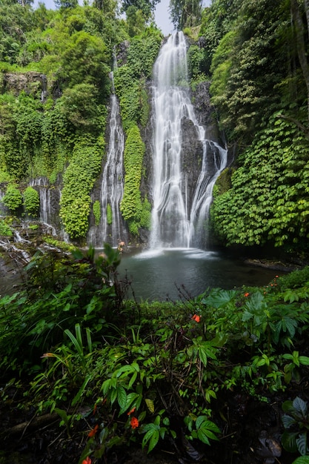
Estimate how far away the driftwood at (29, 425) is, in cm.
103.6
